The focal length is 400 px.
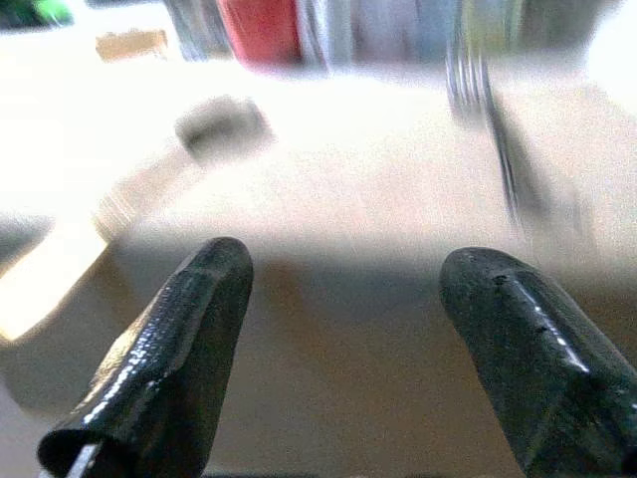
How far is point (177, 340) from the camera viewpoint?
62 millimetres

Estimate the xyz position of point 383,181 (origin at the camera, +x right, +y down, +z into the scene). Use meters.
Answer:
(0.020, -0.016, 0.124)

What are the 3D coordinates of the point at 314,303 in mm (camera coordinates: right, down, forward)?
(-1, 18, 103)

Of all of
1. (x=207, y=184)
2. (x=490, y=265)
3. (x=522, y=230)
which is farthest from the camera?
(x=207, y=184)

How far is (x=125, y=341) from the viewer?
0.207 ft

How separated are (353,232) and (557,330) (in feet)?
0.174

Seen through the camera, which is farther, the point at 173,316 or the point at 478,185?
the point at 478,185

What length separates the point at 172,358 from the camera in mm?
60

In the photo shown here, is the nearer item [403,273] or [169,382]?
[169,382]

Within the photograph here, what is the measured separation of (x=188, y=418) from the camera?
61 mm

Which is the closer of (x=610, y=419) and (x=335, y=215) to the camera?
(x=610, y=419)

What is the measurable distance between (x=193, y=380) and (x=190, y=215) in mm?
65

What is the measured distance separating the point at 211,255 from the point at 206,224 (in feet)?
0.087

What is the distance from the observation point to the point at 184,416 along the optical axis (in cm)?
6.0

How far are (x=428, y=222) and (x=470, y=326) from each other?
33mm

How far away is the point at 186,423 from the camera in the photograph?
61mm

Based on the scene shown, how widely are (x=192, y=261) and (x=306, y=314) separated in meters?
0.034

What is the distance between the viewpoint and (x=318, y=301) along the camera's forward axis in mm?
103

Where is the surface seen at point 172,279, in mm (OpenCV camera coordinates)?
(-28, 9, 77)

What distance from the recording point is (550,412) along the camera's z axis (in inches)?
2.41

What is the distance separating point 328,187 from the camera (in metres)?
0.124

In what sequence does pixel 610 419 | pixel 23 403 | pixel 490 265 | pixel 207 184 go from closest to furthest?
pixel 610 419 → pixel 490 265 → pixel 207 184 → pixel 23 403
